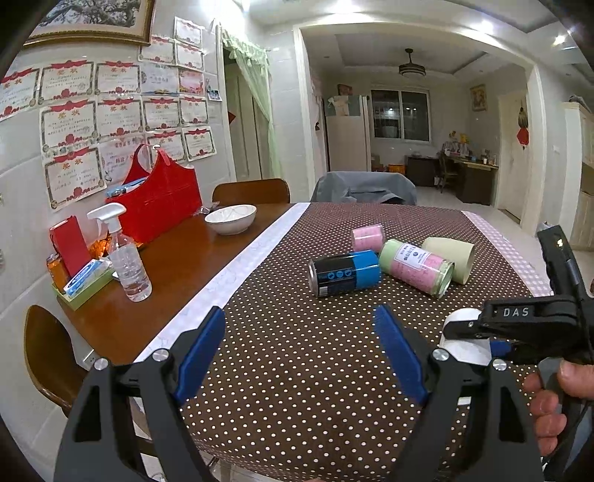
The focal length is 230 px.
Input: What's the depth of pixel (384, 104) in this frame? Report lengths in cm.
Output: 397.3 centimeters from the camera.
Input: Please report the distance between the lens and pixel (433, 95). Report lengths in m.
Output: Estimated at 3.452 meters.
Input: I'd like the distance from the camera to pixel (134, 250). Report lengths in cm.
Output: Roughly 39.1 centimeters.
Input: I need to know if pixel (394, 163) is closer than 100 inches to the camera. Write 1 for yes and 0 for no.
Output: 0
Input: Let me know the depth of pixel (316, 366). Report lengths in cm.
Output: Approximately 25.7 centimeters.
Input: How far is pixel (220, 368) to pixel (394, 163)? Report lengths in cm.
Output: Close to 516.2 centimeters.
